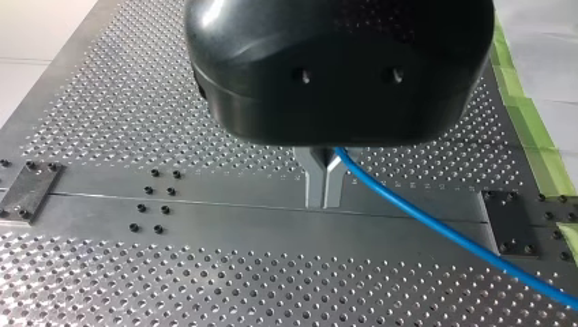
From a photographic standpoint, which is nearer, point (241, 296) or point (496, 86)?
point (241, 296)

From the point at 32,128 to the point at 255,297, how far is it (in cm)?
44.2

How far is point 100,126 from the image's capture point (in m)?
0.635

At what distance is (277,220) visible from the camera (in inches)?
20.87

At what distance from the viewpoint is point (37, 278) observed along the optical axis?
1.542ft

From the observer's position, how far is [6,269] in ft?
1.564

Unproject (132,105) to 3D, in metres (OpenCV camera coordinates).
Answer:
(-0.259, -0.114, 0.668)

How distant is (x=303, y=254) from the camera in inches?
19.63

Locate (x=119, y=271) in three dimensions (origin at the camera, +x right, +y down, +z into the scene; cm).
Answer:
(-20.0, 11.0, 47.8)

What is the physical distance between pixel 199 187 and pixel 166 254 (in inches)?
4.16

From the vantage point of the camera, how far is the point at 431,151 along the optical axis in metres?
0.615

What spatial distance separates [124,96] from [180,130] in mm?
131

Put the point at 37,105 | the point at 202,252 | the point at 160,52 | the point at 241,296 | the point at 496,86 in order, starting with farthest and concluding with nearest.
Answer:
the point at 160,52, the point at 496,86, the point at 37,105, the point at 202,252, the point at 241,296

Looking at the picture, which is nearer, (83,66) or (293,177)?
(293,177)

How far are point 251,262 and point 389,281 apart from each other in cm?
16.2

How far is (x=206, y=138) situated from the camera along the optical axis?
62.4 cm

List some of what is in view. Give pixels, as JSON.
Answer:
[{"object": "cable", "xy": [436, 228]}]

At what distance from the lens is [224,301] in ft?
1.515
